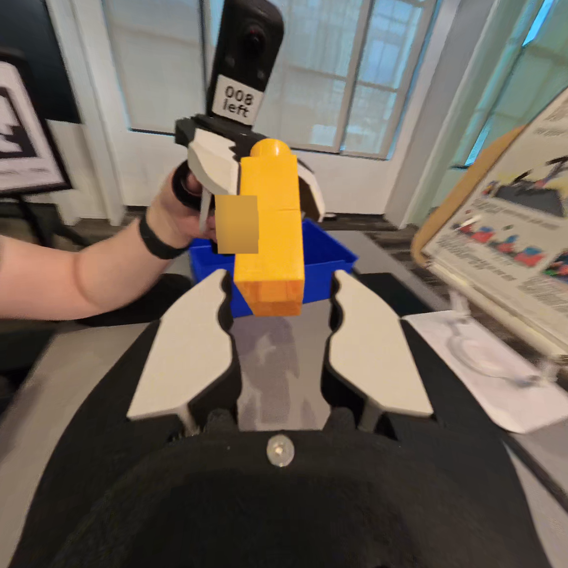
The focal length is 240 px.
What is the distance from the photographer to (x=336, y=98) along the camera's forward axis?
8.549ft

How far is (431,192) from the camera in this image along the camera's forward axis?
3163 millimetres

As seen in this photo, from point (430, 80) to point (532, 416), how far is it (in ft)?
11.977

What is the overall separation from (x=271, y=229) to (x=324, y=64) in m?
3.202

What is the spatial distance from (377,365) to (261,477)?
0.146 feet

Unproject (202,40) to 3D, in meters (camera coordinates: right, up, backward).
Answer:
(-0.707, 2.107, -2.061)

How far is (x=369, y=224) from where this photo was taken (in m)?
3.222

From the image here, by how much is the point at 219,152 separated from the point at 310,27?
3125mm

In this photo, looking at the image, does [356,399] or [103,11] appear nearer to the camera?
[356,399]

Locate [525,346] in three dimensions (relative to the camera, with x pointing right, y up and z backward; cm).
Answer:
(155.4, -40.1, -153.3)

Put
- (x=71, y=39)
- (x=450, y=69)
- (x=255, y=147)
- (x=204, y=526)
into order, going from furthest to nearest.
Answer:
(x=450, y=69), (x=71, y=39), (x=255, y=147), (x=204, y=526)

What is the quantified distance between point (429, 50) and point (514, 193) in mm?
3429

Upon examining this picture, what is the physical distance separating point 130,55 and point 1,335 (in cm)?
263.2

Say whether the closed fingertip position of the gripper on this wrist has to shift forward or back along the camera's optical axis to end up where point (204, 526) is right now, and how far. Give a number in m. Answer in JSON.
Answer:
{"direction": "back", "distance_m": 0.105}

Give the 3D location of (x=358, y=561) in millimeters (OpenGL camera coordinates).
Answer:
(12, -43, -37)

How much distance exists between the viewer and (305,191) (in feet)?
0.501

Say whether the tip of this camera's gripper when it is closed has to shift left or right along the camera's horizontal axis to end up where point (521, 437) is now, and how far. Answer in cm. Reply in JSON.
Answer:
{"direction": "right", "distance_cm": 31.3}

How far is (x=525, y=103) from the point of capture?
3.239 metres

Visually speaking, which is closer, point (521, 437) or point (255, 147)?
point (255, 147)

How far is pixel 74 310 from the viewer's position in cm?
35.1

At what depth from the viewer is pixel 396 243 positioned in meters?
2.774

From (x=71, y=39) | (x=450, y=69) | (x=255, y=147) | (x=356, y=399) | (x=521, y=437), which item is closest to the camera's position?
(x=356, y=399)

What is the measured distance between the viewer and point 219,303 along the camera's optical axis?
3.93 inches

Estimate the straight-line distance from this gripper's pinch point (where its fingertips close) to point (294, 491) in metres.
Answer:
0.111

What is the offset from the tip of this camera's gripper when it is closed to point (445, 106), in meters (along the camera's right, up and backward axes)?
(1.747, 1.912, -2.428)

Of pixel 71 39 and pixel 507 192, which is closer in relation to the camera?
pixel 507 192

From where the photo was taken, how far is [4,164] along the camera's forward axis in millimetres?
604
